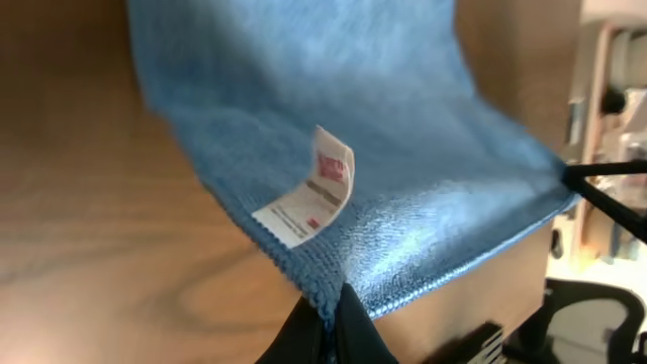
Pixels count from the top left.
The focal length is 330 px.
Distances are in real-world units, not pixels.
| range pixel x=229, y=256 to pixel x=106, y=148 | 95 mm |
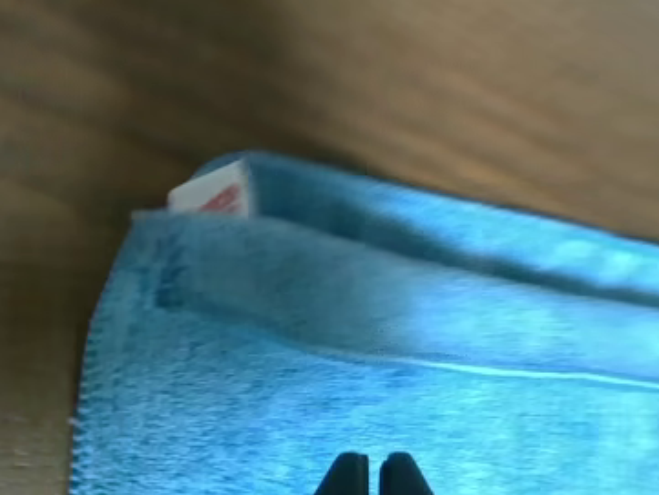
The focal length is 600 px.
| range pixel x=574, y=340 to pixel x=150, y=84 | 171 mm |
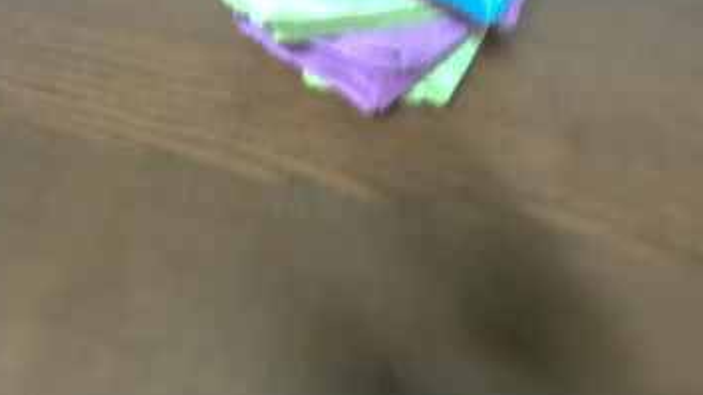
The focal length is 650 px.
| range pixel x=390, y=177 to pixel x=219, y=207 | 91 mm |
